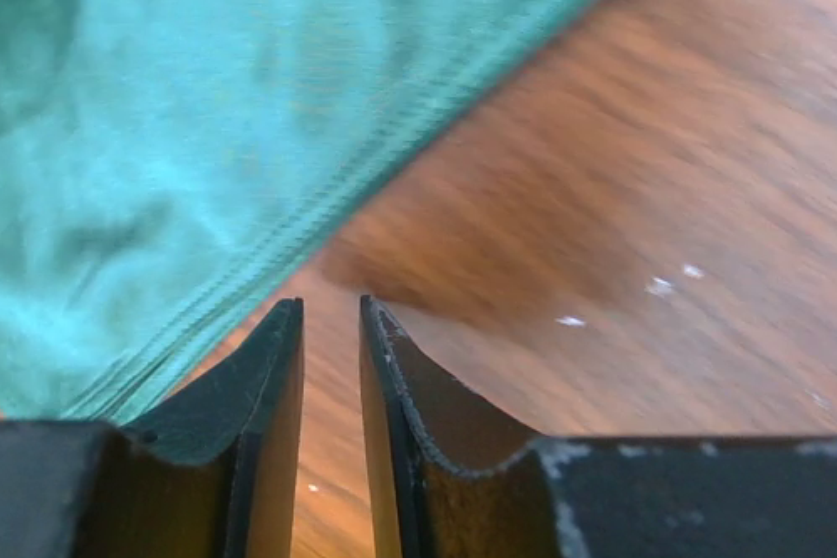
Which way must you shift to be aligned with the cloth at (141, 52): left or right?

left

how far do I still have to push forward to be even with the cloth at (141, 52)
(Unit: inches) Just the number.

1.9

